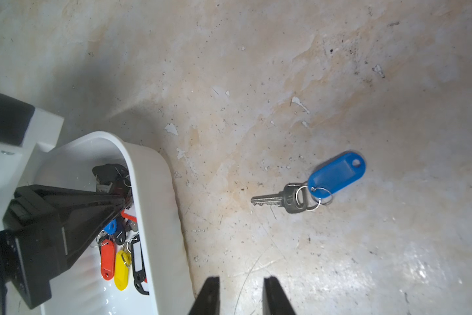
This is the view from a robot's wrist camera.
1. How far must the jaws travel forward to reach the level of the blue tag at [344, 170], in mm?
98 mm
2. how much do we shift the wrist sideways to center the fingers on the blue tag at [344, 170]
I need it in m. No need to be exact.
0.09 m right
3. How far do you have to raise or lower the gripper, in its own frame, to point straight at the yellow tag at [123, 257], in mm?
125 mm down
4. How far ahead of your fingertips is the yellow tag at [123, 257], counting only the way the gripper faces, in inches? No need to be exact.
5 in
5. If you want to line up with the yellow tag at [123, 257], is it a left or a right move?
Left
